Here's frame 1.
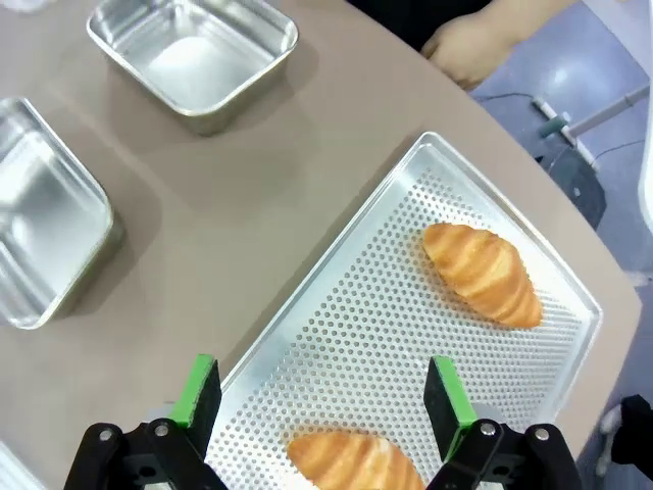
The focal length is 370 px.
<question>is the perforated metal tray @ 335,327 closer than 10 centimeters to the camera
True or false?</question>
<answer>false</answer>
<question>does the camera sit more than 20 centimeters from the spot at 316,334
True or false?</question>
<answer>true</answer>
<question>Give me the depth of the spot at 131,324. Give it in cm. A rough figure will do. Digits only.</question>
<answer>27</answer>
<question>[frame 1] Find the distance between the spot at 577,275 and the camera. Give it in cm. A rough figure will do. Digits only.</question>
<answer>36</answer>
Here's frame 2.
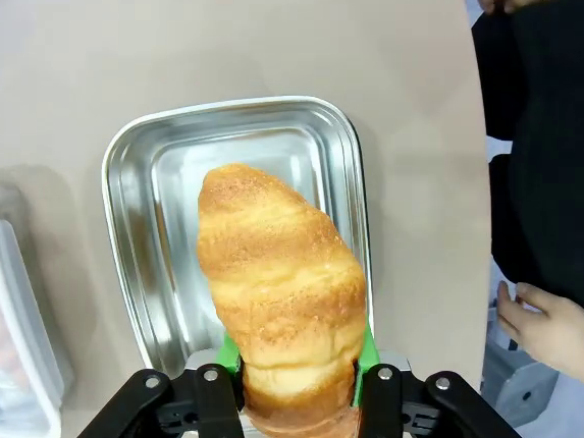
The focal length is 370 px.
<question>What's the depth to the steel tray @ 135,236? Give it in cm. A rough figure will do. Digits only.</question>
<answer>19</answer>
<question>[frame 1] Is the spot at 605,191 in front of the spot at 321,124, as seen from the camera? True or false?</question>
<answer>false</answer>
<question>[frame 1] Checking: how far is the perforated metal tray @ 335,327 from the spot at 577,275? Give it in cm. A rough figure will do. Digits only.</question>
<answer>29</answer>
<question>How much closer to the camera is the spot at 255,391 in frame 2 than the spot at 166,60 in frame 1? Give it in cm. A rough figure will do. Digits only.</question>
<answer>20</answer>
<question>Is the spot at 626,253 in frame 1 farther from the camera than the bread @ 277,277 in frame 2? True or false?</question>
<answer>true</answer>
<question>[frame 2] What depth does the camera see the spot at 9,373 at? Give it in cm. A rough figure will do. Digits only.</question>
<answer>20</answer>
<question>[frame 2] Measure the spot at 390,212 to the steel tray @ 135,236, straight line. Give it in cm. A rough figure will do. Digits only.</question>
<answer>16</answer>
